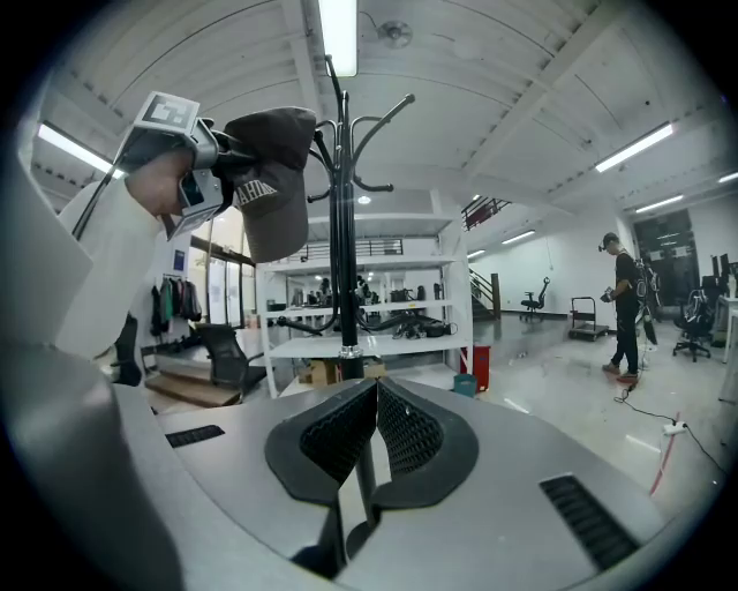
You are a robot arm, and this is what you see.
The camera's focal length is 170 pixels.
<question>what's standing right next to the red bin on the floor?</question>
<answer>there's a smaller teal bin next to it.</answer>
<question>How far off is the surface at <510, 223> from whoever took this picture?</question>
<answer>3.28 m</answer>
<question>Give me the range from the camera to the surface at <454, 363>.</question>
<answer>1.85 m</answer>
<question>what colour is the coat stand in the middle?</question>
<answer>it's black.</answer>
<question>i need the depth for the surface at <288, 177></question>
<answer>0.23 m</answer>
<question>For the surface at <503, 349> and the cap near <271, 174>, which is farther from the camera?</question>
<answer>The surface at <503, 349></answer>
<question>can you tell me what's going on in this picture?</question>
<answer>it's a fisheye view of a big indoor workspace, with a gripper's jaws in the foreground and a coat stand right in front of them. a hand wearing some kind of device is by a cap near the stand's hooks. behind that there are shelves, office chairs and a person standing off to the right.</answer>
